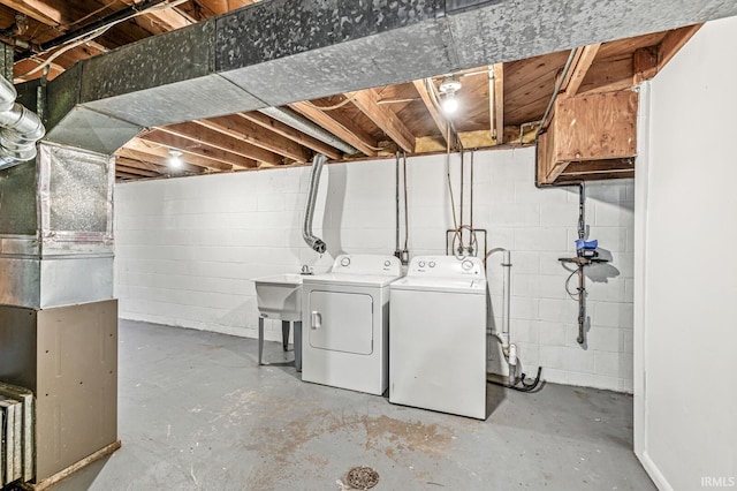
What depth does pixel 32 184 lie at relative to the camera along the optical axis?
5.60 ft

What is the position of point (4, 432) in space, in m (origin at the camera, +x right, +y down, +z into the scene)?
(-1.77, 0.91, 1.61)

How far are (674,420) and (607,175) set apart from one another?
6.08ft

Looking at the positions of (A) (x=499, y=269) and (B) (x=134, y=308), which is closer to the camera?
(A) (x=499, y=269)

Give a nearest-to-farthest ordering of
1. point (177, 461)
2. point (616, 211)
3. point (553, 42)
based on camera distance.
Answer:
point (553, 42) < point (177, 461) < point (616, 211)

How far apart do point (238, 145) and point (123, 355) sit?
2.62 m

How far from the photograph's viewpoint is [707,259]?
135cm

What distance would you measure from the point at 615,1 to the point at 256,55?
109 cm

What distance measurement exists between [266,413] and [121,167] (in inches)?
157

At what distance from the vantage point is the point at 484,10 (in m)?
0.91

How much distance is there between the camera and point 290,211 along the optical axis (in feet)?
13.3

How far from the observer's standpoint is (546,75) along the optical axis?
2.24 metres

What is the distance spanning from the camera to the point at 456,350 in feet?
7.99

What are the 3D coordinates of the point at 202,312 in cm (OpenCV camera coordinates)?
(-232, 94, 461)

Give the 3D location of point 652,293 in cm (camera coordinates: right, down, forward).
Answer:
(153, 26, 178)

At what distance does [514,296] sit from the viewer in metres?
3.13

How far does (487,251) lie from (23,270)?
332 centimetres

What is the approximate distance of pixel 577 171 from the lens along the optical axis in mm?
2506

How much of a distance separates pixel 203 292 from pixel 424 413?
349 cm

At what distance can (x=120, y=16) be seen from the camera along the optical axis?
1.35 m

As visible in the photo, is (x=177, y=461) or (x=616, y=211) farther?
(x=616, y=211)

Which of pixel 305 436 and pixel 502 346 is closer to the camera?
pixel 305 436

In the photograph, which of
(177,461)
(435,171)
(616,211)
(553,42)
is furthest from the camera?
(435,171)
